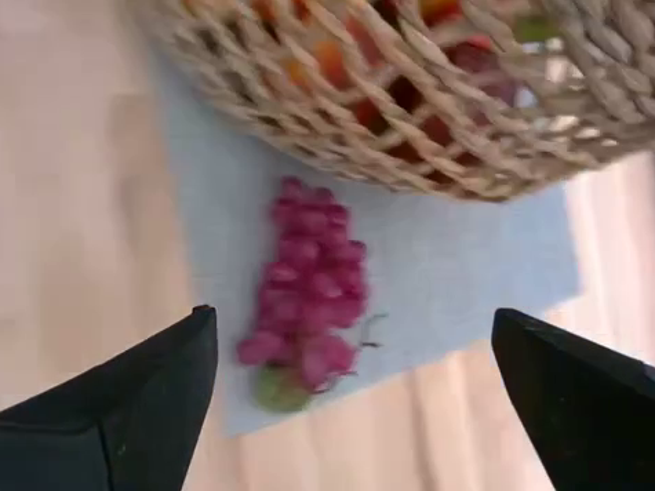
Which of these two is further from the camera: the surface at x=335, y=219, the surface at x=491, y=442? Answer: the surface at x=491, y=442
How far does the surface at x=261, y=144 lie from the point of view of this shot? Answer: approx. 0.289 m
Guess how far the surface at x=590, y=333 is from the lens. Answer: approx. 0.434 m
The surface at x=439, y=298 — depth? Answer: approx. 0.350 m
Compute the depth of the surface at x=61, y=210 in camera coordinates. Answer: approx. 0.235 m
What's the length of the vector from the surface at x=18, y=400 to the surface at x=491, y=442? Answer: approx. 0.335 m
